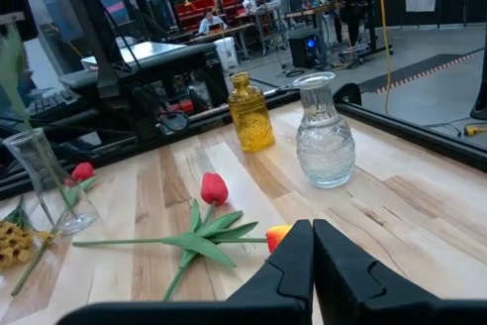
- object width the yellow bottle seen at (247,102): 6.1 cm
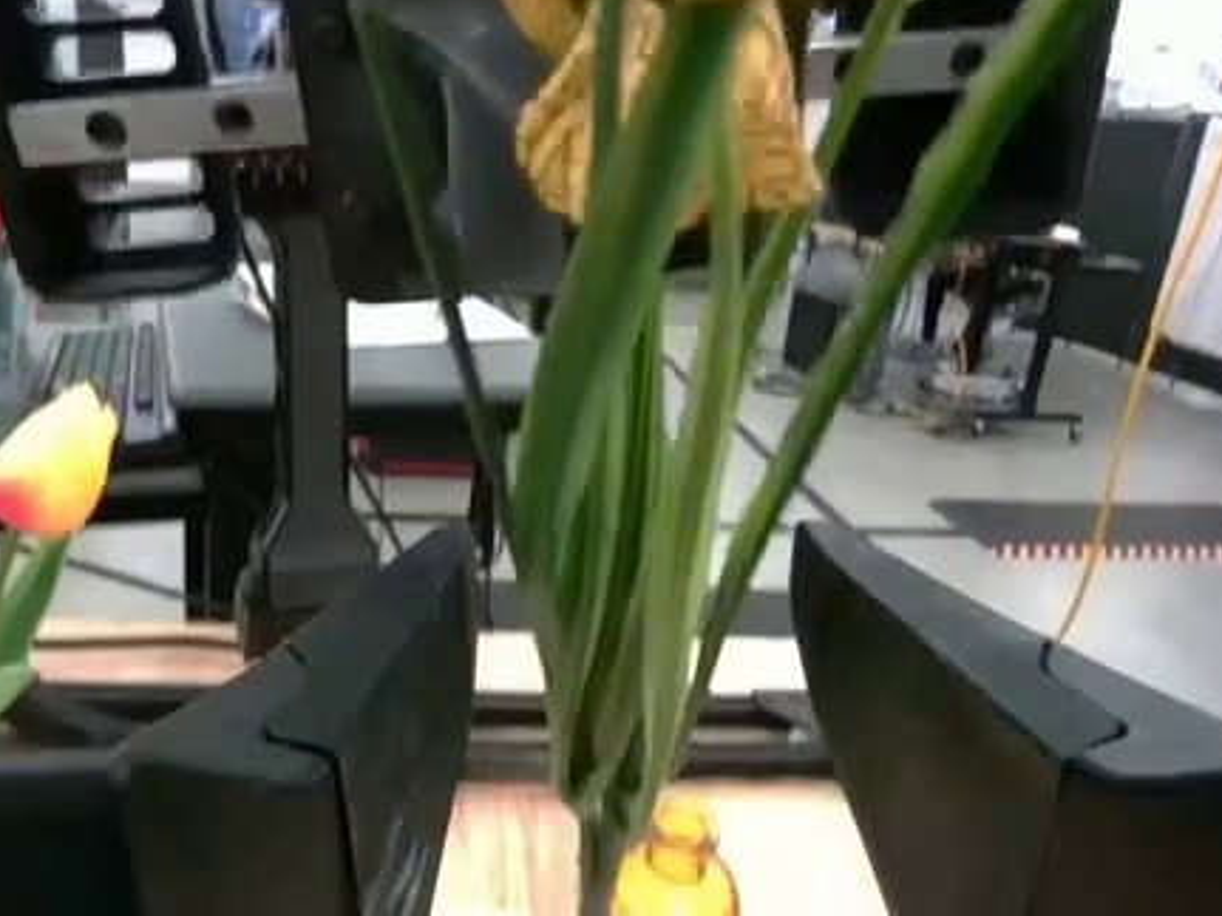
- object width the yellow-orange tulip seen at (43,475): 4.3 cm
